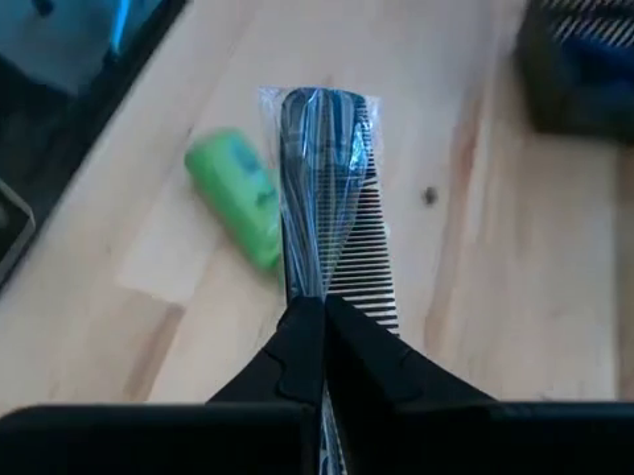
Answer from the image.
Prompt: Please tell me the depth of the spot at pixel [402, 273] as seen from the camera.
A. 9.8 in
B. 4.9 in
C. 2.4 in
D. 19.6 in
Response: A.

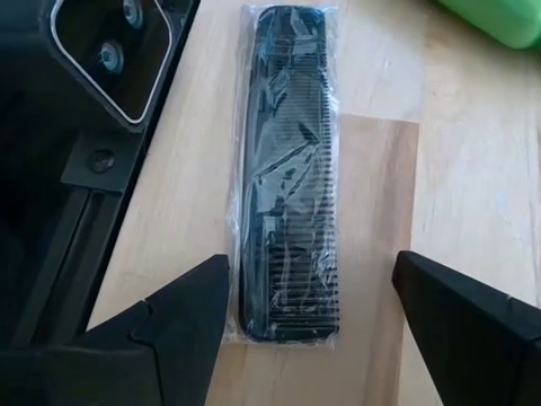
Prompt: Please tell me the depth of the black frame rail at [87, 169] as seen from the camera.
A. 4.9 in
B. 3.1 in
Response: A.

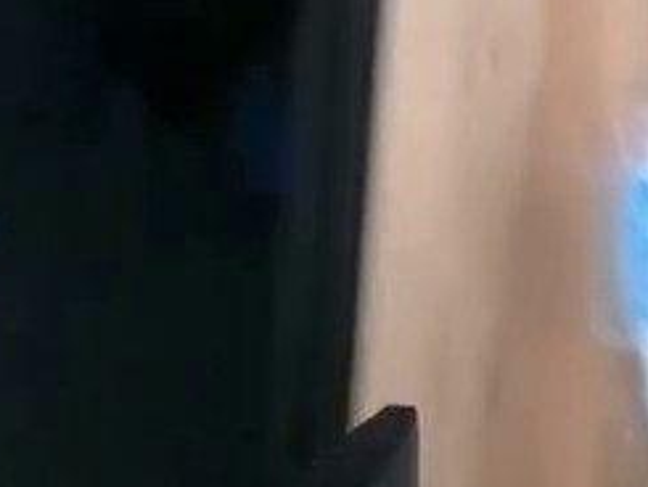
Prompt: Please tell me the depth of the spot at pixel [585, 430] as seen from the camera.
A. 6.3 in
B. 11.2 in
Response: A.

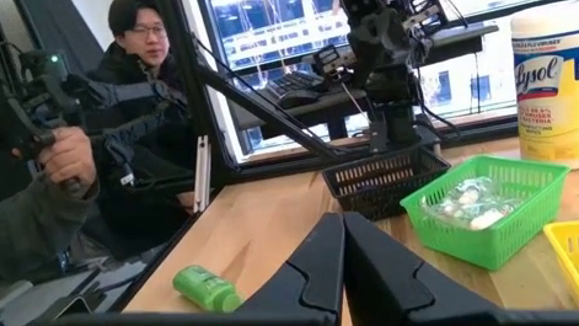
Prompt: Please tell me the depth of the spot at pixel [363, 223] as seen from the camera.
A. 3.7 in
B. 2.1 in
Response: A.

